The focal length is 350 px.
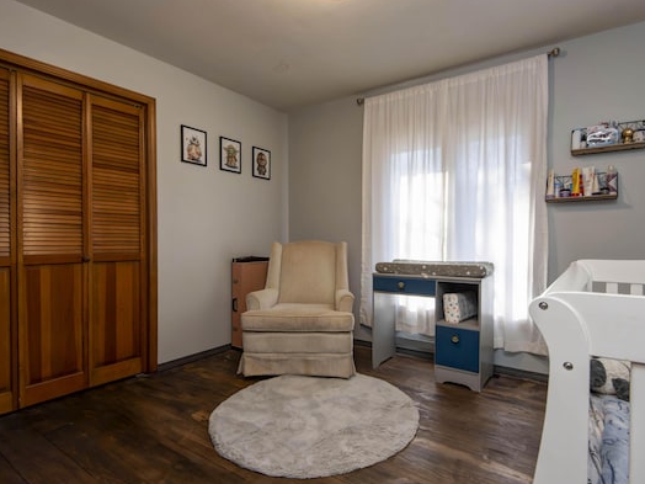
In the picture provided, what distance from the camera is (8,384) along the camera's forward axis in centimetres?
214

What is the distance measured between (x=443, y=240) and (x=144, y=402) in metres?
2.42

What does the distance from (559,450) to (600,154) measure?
2452 mm

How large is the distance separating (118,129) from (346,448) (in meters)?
2.58

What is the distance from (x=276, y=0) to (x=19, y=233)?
202 cm

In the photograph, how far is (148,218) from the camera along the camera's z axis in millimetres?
2770

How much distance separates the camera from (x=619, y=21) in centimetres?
216

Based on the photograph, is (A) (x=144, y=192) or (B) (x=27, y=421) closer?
(B) (x=27, y=421)

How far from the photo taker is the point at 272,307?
115 inches

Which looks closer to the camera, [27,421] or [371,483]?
[371,483]

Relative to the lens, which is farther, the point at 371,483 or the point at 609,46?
the point at 609,46

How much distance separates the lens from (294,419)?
6.46 feet

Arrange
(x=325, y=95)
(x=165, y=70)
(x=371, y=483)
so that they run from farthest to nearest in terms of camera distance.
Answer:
1. (x=325, y=95)
2. (x=165, y=70)
3. (x=371, y=483)

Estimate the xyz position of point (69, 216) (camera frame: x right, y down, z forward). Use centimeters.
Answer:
(-164, -17, 239)

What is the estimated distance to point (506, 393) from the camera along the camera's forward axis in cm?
229

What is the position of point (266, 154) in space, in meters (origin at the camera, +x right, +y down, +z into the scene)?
(-0.58, -0.91, 3.76)

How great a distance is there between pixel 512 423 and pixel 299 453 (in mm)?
1198

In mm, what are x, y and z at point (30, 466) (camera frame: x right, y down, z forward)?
(-1316, 1014, 1649)

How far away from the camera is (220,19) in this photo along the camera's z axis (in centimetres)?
228

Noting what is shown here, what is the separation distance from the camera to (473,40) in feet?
7.94

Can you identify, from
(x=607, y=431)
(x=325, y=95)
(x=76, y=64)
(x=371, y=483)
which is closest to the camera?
(x=607, y=431)

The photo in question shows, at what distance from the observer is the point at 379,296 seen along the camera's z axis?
287 cm

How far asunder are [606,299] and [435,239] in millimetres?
2426
